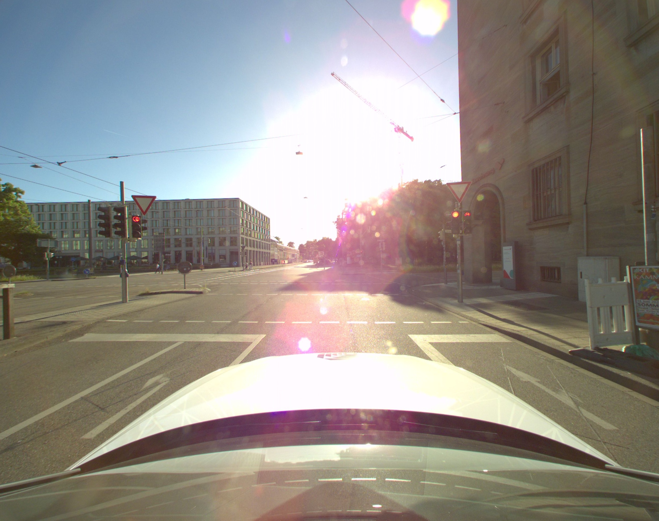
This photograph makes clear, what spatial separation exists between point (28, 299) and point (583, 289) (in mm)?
19747

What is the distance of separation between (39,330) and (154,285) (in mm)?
13003

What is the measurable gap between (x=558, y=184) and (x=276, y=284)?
14.2 meters

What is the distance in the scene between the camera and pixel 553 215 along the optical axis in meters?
8.39

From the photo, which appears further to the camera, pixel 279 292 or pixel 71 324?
pixel 279 292

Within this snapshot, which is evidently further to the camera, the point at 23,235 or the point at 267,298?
the point at 23,235

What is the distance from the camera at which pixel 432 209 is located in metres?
42.5

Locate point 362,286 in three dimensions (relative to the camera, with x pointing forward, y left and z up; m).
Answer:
(14.57, -1.65, -1.60)

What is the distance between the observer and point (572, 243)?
775 centimetres

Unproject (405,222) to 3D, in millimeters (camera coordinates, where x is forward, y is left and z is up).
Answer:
(40700, -11808, 6002)

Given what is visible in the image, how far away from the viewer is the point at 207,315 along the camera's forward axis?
7.12 metres

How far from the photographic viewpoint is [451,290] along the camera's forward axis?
11.4 m

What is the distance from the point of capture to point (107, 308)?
808cm

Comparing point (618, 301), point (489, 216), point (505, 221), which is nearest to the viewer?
point (618, 301)

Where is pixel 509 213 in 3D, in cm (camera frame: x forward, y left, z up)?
(1052, -750, 194)

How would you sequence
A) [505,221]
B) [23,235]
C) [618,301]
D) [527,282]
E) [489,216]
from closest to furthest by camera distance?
[618,301], [527,282], [505,221], [489,216], [23,235]

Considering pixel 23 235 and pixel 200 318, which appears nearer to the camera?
pixel 200 318

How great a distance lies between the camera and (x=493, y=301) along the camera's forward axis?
827 centimetres

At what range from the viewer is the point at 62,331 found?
5356mm

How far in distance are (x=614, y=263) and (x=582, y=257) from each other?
26.3 inches

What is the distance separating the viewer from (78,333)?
5.44 metres

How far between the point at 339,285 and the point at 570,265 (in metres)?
10.4

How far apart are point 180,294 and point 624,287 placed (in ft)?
44.6
